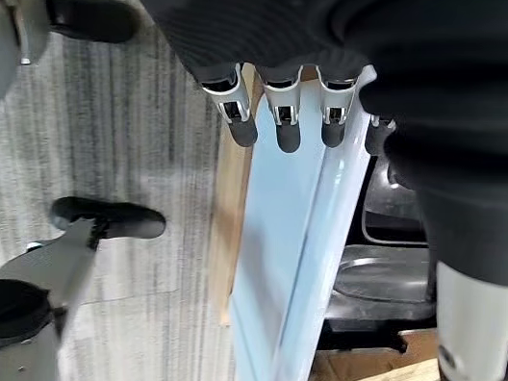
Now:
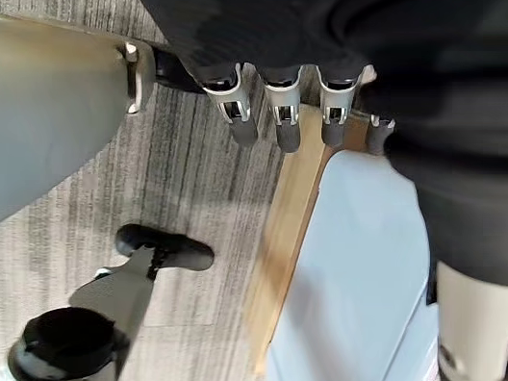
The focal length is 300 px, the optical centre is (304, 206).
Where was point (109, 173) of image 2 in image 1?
[28, 144]
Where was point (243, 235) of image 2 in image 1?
[193, 196]
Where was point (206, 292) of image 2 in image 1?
[164, 258]
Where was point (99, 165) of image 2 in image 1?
[15, 135]
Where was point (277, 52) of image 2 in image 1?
on the gripper
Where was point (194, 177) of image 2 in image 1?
[126, 139]
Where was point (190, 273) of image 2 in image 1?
[142, 242]
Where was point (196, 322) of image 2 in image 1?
[160, 290]
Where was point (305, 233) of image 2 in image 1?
[247, 181]
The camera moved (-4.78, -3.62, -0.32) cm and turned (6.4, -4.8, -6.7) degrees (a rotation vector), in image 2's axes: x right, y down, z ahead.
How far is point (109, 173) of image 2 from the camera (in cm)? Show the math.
Match in image 1: (28, 144)
Lens distortion: small
Without the rotation = (28, 144) rotated by (-6.4, 4.8, 6.7) degrees = (82, 154)
Shift in x = 82 - 109 = -27 px
Pixels from centre = 82 - 304 = -222 px
Depth = (focal length × move right - pixels from centre × move ahead) / shift = (300 × (-4.78) - (-222) × (-0.32)) / (-27) = (-1434 - 71.04) / (-27) = -1505.04 / (-27) = 55.7 cm
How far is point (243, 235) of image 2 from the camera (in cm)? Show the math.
Match in image 1: (193, 196)
Lens distortion: small
Without the rotation = (193, 196) rotated by (-6.4, 4.8, 6.7) degrees = (221, 218)
Shift in x = 221 - 243 = -22 px
Pixels from centre = 221 - 304 = -83 px
Depth = (focal length × move right - pixels from centre × move ahead) / shift = (300 × (-4.78) - (-83) × (-0.32)) / (-22) = (-1434 - 26.56) / (-22) = -1460.56 / (-22) = 66.4 cm
